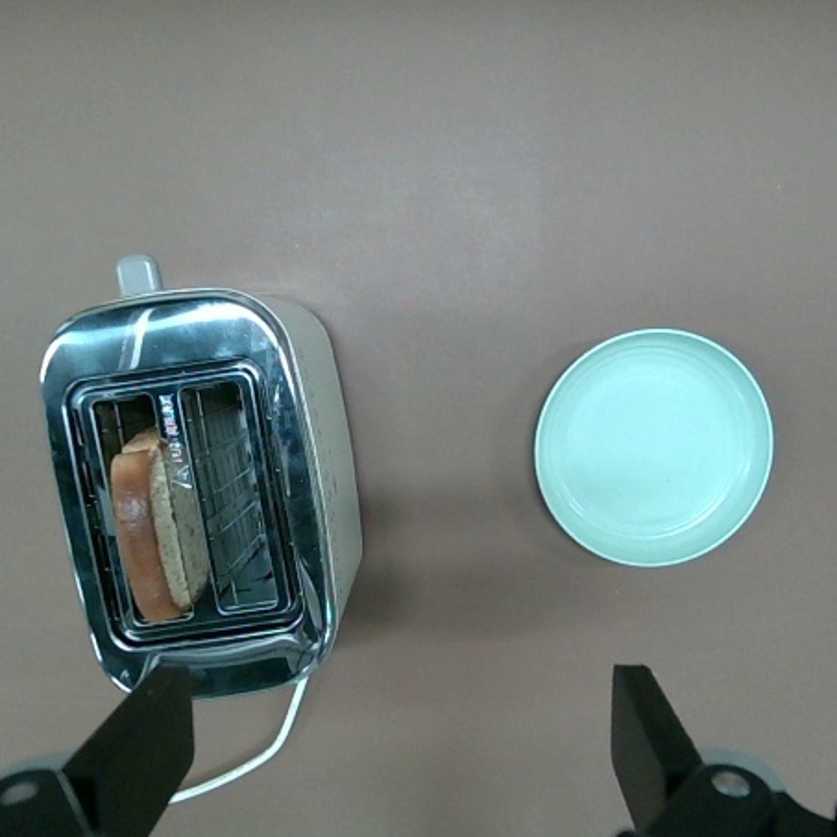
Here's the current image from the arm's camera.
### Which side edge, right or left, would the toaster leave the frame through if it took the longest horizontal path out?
right

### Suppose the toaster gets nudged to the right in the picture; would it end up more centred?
yes

